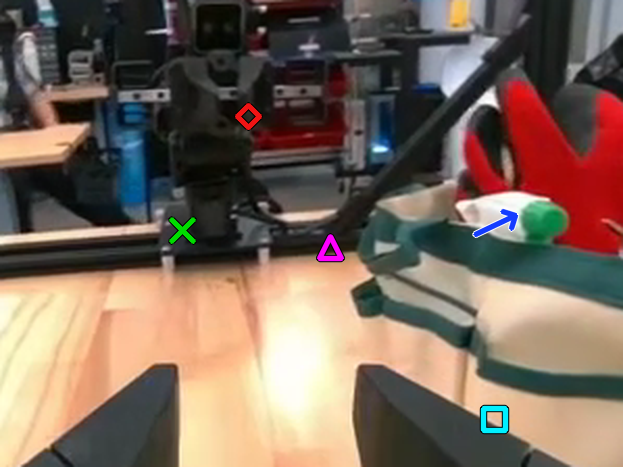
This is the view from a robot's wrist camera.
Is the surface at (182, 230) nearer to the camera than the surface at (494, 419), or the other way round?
The surface at (494, 419).

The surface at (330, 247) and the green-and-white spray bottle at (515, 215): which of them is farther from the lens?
The surface at (330, 247).

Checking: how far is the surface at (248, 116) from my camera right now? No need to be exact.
589 mm.

